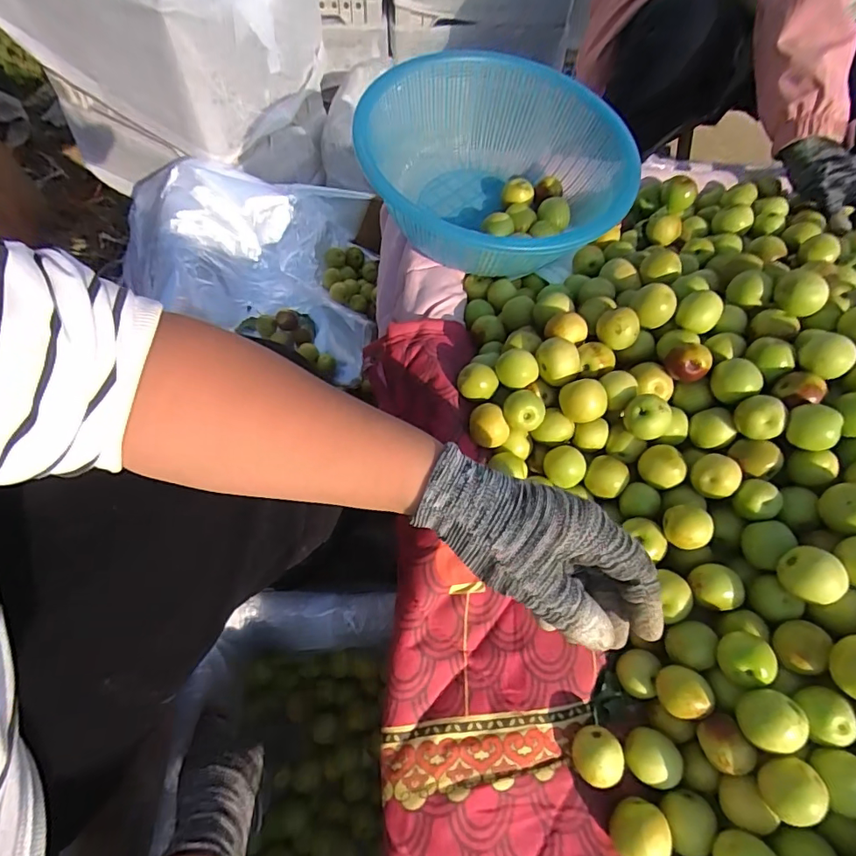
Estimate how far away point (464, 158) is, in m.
0.453
